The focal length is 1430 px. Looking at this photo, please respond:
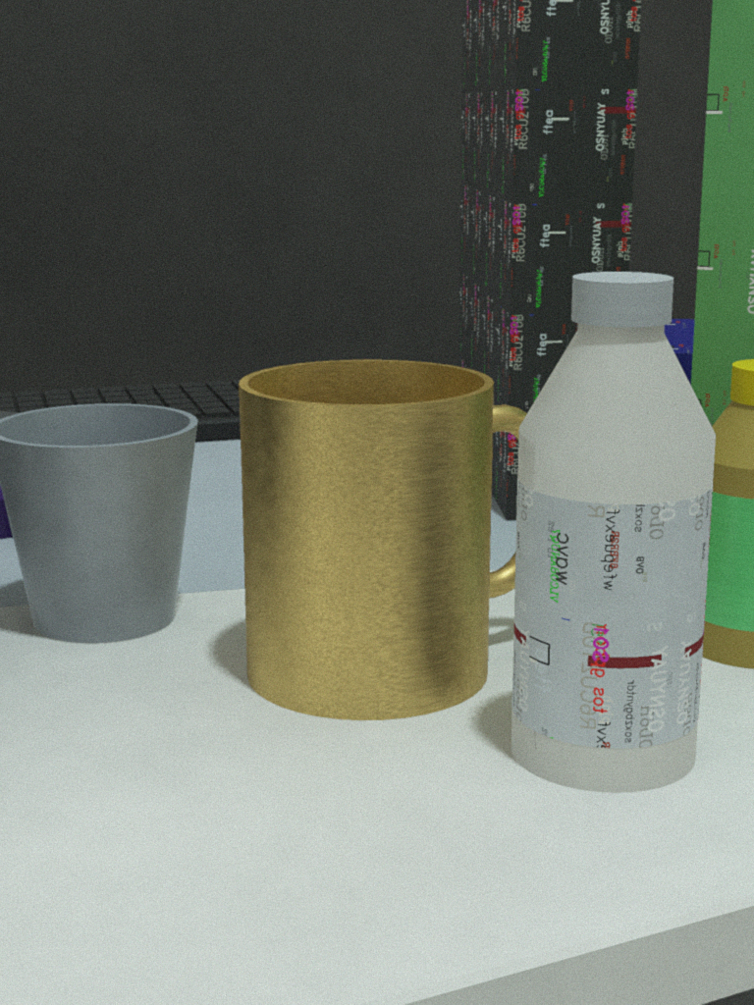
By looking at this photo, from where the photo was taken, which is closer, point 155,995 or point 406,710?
point 155,995

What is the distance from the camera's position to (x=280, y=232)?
4.315ft

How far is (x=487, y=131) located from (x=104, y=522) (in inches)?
13.73

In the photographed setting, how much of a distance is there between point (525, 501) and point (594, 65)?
0.322 m

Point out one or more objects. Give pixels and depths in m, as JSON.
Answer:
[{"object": "bottle", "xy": [612, 550], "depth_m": 0.423}, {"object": "mug", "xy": [369, 535], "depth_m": 0.479}]

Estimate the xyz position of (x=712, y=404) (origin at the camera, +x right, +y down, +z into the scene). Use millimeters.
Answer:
(140, -41, 597)

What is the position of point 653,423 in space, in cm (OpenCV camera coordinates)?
(8.1, -2.3, 41.8)

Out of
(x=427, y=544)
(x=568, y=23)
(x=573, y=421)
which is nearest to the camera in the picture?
(x=573, y=421)

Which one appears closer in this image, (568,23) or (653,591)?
(653,591)

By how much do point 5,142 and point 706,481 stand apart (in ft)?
3.004

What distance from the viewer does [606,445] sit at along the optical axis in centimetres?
41.7

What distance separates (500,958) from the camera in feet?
1.172

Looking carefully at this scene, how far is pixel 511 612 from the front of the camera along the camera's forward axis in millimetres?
603

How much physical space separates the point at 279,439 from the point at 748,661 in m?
0.201

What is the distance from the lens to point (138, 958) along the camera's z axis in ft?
1.173

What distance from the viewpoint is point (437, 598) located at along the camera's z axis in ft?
1.616

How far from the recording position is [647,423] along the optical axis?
0.418m

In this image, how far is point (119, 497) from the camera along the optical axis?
1.794ft
